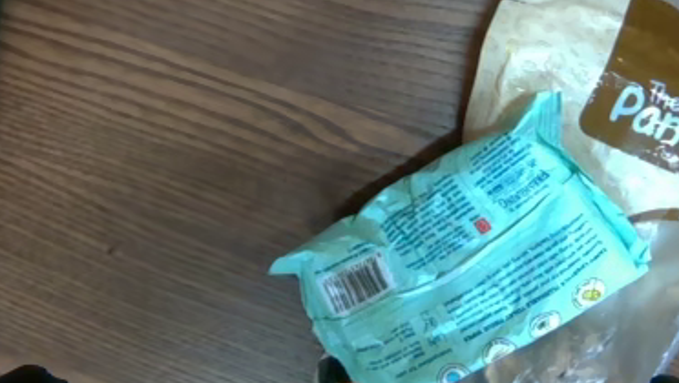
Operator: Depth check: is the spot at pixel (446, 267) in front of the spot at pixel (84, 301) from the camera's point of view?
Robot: yes
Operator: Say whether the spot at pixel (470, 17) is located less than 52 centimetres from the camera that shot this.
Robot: yes
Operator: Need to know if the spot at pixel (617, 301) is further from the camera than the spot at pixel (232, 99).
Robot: no
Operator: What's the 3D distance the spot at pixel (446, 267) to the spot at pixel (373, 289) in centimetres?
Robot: 2.9 centimetres
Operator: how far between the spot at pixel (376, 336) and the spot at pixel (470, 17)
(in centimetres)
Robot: 13.5 centimetres
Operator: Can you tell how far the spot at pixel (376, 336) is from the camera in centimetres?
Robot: 22.4 centimetres
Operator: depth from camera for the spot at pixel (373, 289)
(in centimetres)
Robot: 22.5 centimetres
